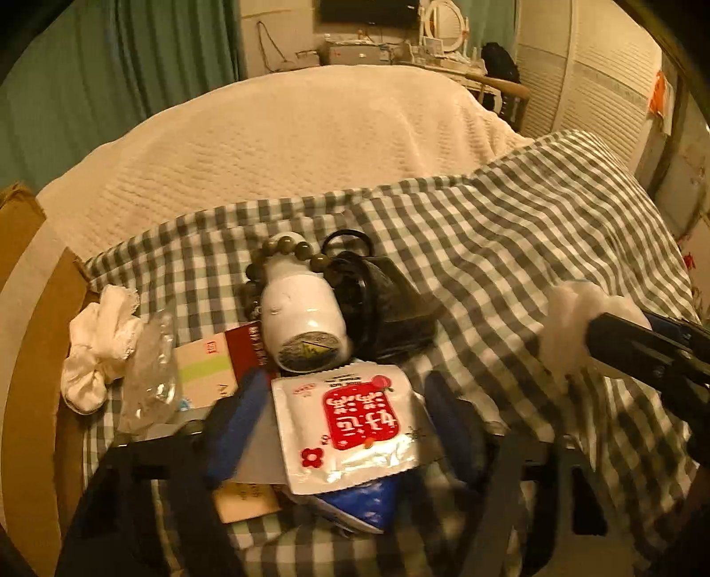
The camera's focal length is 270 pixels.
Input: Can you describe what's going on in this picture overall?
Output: A gripper's jaws reach over a pile of small items on a checked cloth, including a white bottle, a beaded bracelet and a sachet with red Chinese lettering. A cardboard box edge stands on the left, and a cream textured cover is heaped behind. Further back is a room with green curtains, a dressing table with a mirror and white louvred doors.
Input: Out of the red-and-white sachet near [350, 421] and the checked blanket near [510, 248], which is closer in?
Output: the red-and-white sachet
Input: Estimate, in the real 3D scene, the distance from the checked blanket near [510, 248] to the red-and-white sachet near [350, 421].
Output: 0.159 m
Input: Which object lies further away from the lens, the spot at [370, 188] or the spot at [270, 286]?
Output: the spot at [370, 188]
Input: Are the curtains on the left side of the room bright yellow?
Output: No, the curtains on the left are green.
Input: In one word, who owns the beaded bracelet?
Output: Unknown
